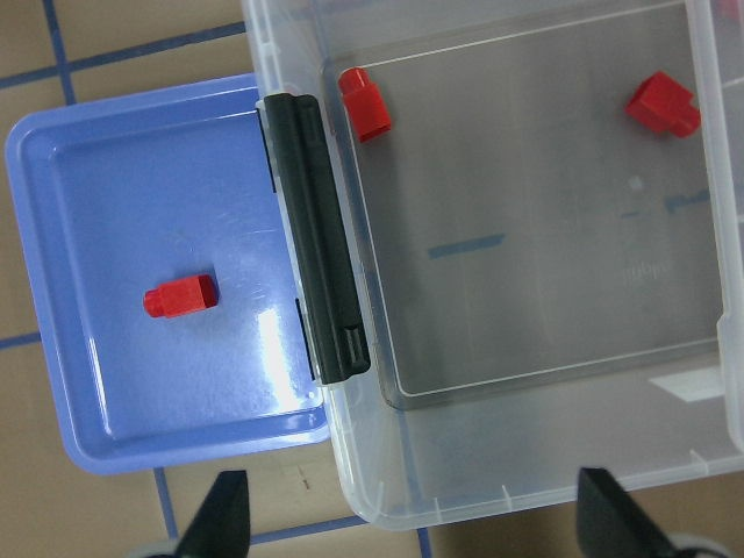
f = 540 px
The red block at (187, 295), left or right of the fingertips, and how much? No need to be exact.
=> 18 cm left
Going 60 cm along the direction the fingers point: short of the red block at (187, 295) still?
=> nope
